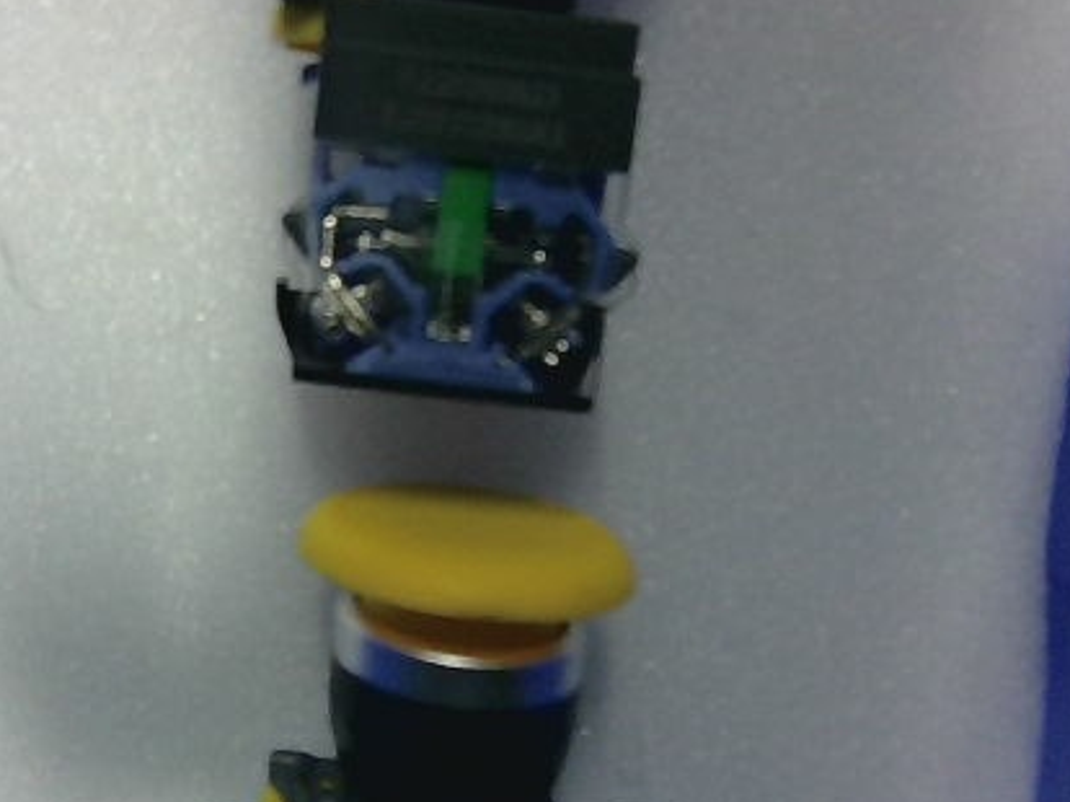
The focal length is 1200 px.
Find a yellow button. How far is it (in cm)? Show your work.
Pixel: (425, 549)
Edge pixels: (301, 541), (633, 566)
Span in the image = sqrt((633 - 301)**2 + (566 - 541)**2) = 333 px
Real span ~ 4.1 cm
Depth = focal length * real span / span in the image = 1200 * 4.1 / 333 = 14.8 cm
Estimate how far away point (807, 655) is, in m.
0.178
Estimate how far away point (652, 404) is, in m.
0.171
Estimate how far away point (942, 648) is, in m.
0.178
